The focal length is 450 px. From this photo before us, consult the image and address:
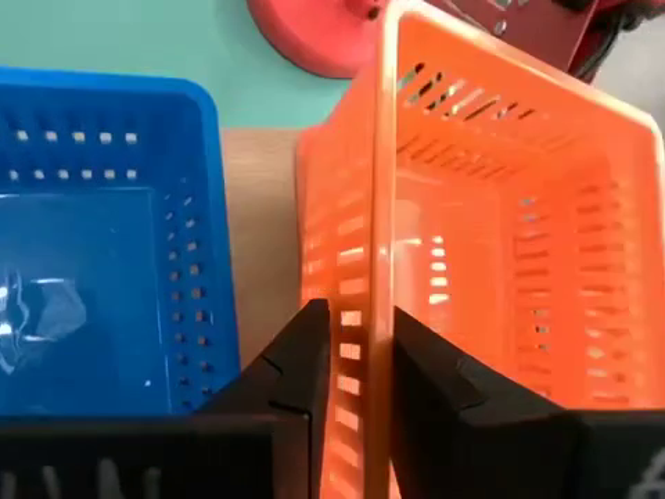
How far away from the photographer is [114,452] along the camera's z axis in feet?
0.111

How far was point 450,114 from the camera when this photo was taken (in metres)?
0.151

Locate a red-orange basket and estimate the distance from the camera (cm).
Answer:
(513, 236), 19.5 cm

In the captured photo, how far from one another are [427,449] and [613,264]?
0.135 metres

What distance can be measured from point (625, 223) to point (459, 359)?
0.422 feet

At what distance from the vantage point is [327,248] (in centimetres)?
12.4

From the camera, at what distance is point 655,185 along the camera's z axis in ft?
0.518

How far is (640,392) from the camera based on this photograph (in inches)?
6.12

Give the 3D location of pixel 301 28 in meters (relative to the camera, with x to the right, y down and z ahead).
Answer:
(-0.025, -0.175, 0.355)

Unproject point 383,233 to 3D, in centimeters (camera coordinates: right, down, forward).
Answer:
(1.0, -0.3, 9.4)

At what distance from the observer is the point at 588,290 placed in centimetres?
17.3

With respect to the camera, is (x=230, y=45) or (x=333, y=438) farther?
(x=230, y=45)

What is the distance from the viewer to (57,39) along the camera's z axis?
0.994 feet

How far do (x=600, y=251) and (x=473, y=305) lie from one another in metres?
0.050

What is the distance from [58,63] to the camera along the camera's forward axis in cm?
30.2

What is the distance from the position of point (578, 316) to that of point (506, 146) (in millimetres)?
71

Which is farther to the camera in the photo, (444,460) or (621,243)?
(621,243)

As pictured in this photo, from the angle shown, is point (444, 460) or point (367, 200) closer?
point (444, 460)
